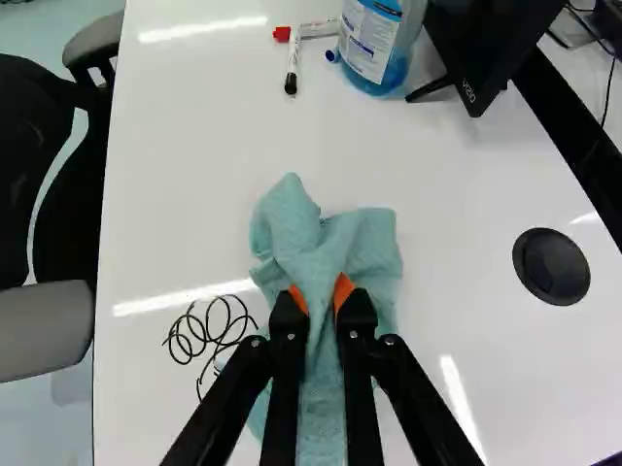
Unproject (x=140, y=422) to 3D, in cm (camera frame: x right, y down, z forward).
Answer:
(-16.9, 17.0, 21.3)

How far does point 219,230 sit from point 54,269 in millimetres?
467

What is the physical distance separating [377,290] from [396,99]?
298mm

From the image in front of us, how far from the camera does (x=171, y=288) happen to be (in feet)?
0.826

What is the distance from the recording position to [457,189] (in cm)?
28.9

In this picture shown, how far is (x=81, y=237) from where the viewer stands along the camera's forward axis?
48.4 cm

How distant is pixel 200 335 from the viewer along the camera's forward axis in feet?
0.778

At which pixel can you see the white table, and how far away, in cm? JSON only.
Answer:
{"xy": [185, 194], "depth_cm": 28.7}

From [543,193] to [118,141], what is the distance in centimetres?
56.5

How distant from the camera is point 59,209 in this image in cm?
50.9

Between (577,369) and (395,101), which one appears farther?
(395,101)

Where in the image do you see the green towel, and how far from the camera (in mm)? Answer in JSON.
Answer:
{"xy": [316, 238], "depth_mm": 169}

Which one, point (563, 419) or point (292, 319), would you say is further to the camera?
point (563, 419)

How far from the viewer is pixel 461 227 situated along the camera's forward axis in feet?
0.898

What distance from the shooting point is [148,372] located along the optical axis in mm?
226

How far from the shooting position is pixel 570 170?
29.9 cm

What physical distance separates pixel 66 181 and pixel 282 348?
0.743 metres

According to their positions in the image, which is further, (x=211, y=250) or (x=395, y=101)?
(x=395, y=101)

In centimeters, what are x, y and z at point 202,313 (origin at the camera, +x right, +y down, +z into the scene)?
(-12.4, 7.4, 24.4)
